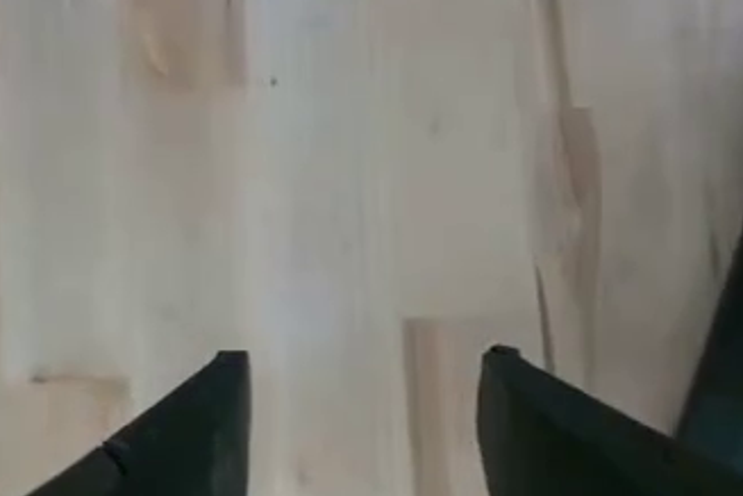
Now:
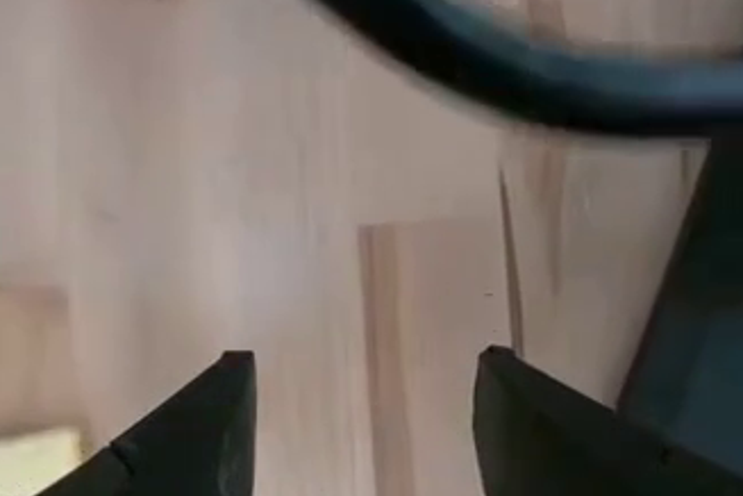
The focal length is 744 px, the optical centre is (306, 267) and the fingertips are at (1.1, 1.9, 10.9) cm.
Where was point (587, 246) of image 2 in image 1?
[620, 338]
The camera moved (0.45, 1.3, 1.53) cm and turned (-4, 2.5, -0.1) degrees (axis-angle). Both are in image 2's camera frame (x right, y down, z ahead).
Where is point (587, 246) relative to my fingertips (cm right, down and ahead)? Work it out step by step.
In image 1: (620, 338)
Lens distortion: small
Without the rotation = (620, 338) rotated by (4, -2.5, 0.1) degrees = (581, 286)
Parallax in y = 286 - 246 = 40 px
Pixels from centre = 286 - 267 = 19 px
Depth = (focal length * move down - pixels from centre * move ahead) / parallax = (744 * 1.3 - 19 * 1.53) / 40 = (967.2 - 29.07) / 40 = 938.13 / 40 = 23.5 cm
Right of the camera = (x - centre x) * depth / focal length = (587 - 306) * 23.5 / 744 = 8.9 cm
Down from the camera = (y - centre y) * depth / focal length = (246 - 267) * 23.5 / 744 = -0.7 cm
Offset = (right, down, depth) - fingertips = (8.9, -0.7, 23.5) - (1.1, 1.9, 10.9) = (7.8, -2.6, 12.6) cm
Between the fingers? no
